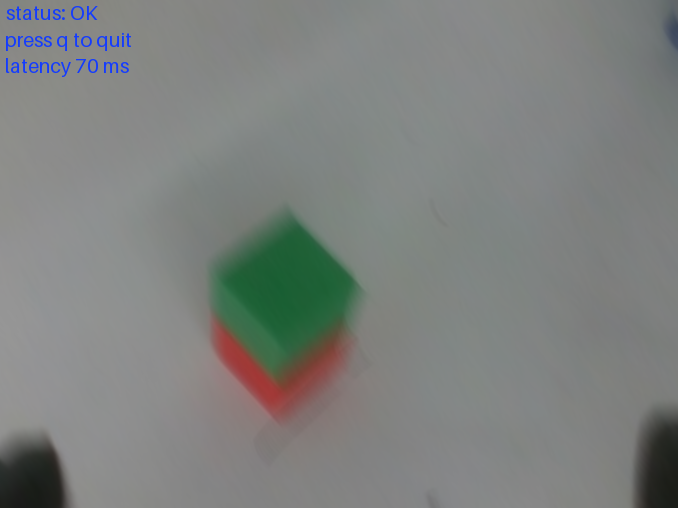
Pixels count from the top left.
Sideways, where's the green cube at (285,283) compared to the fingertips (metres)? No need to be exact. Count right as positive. -0.02
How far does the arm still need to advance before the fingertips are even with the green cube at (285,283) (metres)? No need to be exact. 0.29
